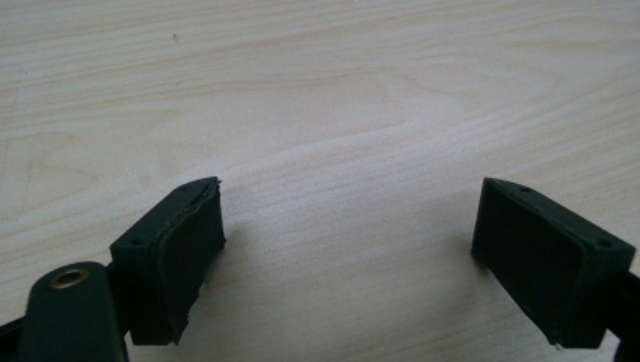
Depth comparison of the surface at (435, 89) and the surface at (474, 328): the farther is the surface at (435, 89).
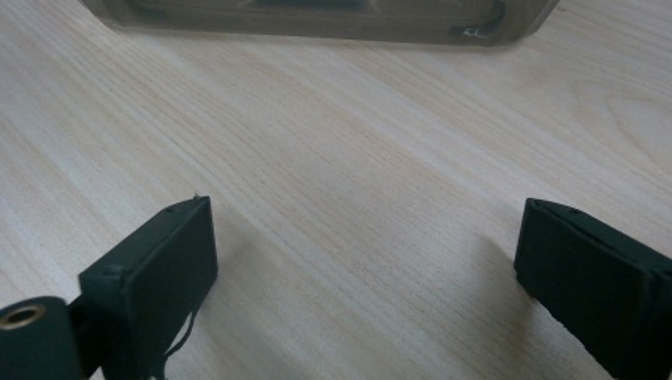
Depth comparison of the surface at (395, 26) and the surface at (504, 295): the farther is the surface at (395, 26).
